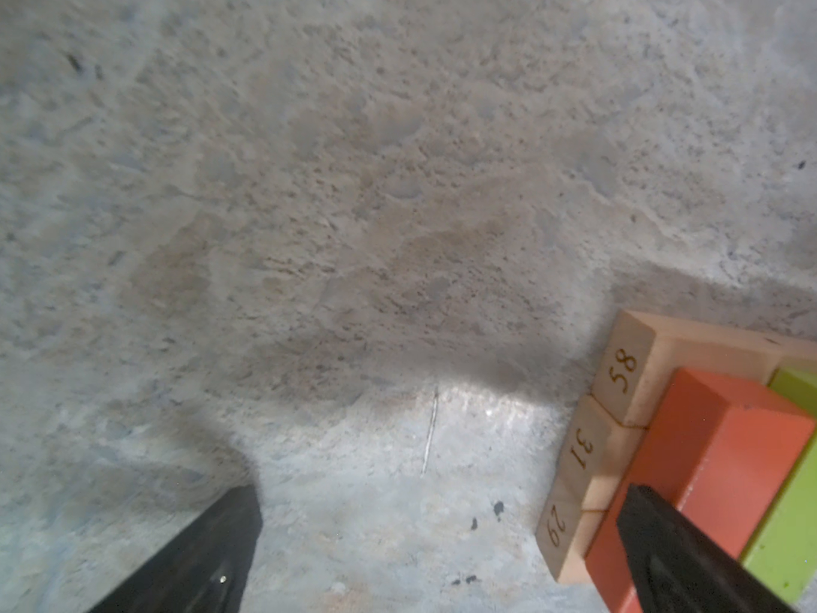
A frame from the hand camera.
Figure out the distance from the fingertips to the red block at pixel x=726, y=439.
~6.4 centimetres

